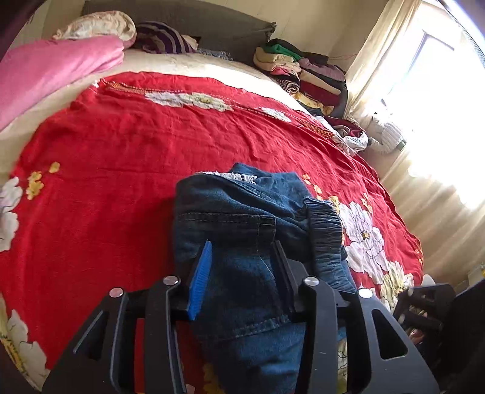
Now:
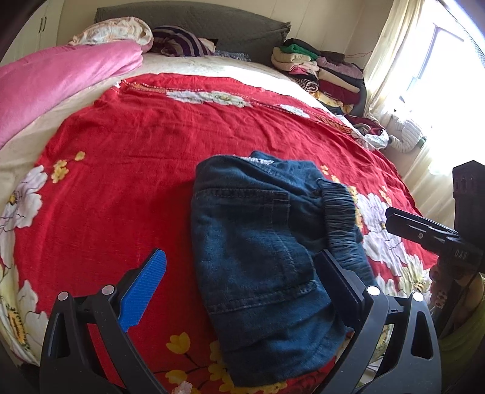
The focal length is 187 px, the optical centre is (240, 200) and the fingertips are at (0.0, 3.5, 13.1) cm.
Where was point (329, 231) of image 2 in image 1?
[315, 255]
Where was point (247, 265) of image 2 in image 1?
[236, 295]
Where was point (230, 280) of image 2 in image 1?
[219, 311]
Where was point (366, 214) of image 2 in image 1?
[348, 225]
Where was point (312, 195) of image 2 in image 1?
[297, 214]
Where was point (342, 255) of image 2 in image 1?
[328, 279]
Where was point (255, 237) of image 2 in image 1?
[242, 264]
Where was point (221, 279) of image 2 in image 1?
[210, 310]
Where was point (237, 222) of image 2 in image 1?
[222, 248]
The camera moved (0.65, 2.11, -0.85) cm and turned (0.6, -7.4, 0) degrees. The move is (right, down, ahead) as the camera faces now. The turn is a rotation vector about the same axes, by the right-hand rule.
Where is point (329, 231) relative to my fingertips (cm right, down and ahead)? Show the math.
Match in image 1: (315, 255)
Lens distortion: too large to triangulate
Depth ≈ 13.8 cm
Right of the camera ≈ 7.2 cm
Down from the camera ≈ 2.6 cm
From the fingertips = (right, down, depth) - fingertips = (7.2, 2.6, 13.8) - (0.0, 3.5, 13.1) = (7.2, -0.9, 0.7) cm
Would closing now pinch that exact spot? no
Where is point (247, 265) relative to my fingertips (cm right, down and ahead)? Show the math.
Match in image 1: (236, 295)
Lens distortion: too large to triangulate
Depth ≈ 11.9 cm
Right of the camera ≈ 0.5 cm
Down from the camera ≈ 4.4 cm
From the fingertips = (right, down, depth) - fingertips = (0.5, 4.4, 11.9) - (0.0, 3.5, 13.1) = (0.5, 0.9, -1.2) cm
Would closing now pinch that exact spot? yes
